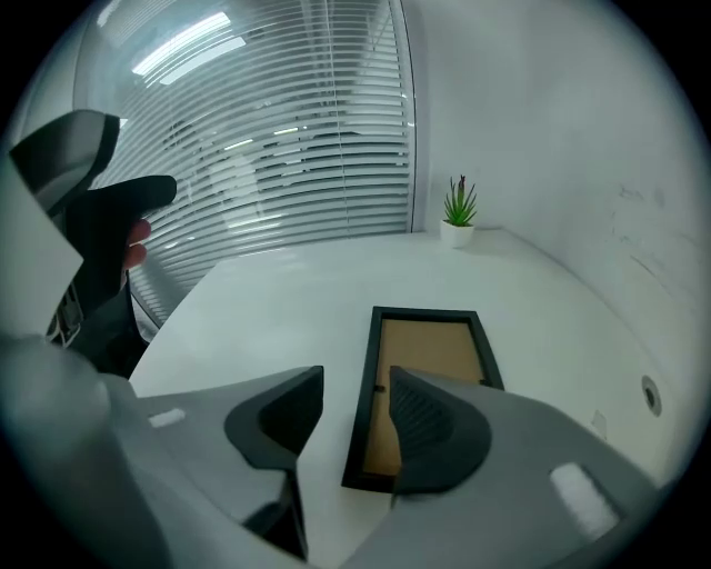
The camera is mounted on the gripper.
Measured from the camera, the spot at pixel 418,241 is 13.4 in away.
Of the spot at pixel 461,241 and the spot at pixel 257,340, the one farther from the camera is the spot at pixel 461,241.
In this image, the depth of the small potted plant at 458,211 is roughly 11.5 in.
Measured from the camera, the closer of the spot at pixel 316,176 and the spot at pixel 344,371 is the spot at pixel 344,371.
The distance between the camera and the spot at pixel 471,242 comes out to 12.9 in.
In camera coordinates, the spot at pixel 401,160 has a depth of 12.5 in.
